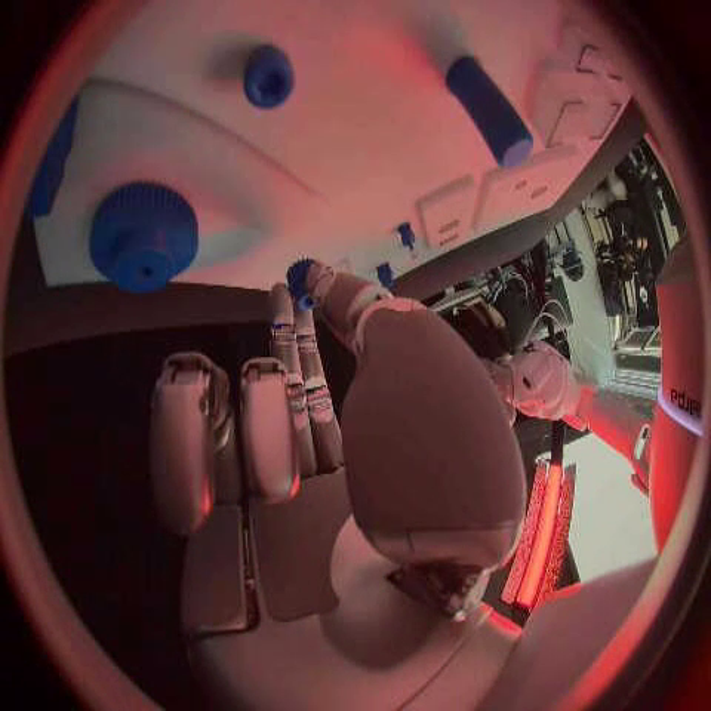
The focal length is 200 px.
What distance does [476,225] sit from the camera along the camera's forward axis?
0.665 ft

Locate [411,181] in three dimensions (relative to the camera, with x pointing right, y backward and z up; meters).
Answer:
(0.043, -0.118, 0.099)

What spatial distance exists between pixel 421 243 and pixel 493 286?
1.355m

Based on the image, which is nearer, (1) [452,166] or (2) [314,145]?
(2) [314,145]

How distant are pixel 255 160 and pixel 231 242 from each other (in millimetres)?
59

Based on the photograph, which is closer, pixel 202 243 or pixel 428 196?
pixel 202 243

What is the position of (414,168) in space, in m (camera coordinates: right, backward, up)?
(0.042, -0.105, 0.098)

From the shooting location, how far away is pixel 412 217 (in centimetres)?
16.4

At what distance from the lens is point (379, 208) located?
0.140 meters

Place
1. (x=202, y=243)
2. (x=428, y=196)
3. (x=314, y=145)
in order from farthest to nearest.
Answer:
(x=428, y=196), (x=202, y=243), (x=314, y=145)

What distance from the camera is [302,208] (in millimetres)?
114

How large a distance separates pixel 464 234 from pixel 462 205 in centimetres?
8.4

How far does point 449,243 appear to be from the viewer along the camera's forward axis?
229mm

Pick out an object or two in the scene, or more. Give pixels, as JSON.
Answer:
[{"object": "big blue knob", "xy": [142, 236]}, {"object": "blue cylinder", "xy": [489, 108]}]

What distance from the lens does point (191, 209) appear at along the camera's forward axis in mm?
71

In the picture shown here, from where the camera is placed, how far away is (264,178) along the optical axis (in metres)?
0.081

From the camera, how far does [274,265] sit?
16.7 cm

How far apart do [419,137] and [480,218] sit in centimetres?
15.8
